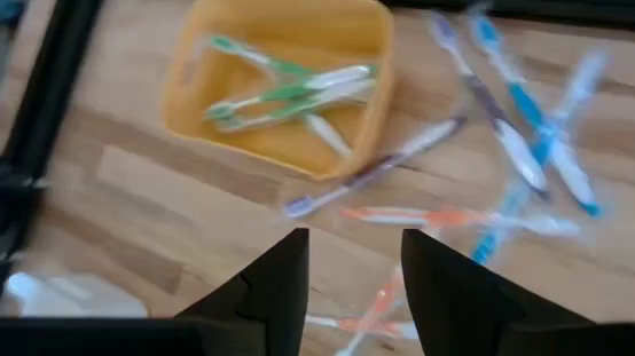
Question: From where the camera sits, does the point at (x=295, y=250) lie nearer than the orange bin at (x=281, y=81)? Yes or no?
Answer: Yes.

